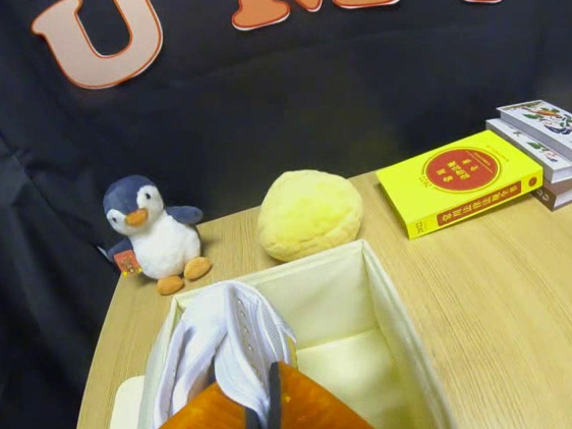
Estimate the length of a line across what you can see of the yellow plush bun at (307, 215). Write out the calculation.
True size ≈ 15.3 cm
Edges: (259, 215), (361, 215)
Size in the image = 361 − 259 = 102 px
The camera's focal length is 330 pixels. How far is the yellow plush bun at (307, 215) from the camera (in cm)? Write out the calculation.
Distance = focal length × true size / size in the image = 330 × 15.3 / 102 = 49.5 cm
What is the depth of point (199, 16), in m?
0.53
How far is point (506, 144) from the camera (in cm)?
47.3
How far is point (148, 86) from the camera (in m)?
0.64
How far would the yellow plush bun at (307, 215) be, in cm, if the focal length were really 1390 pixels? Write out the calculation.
Distance = focal length × true size / size in the image = 1390 × 15.3 / 102 = 208.5 cm
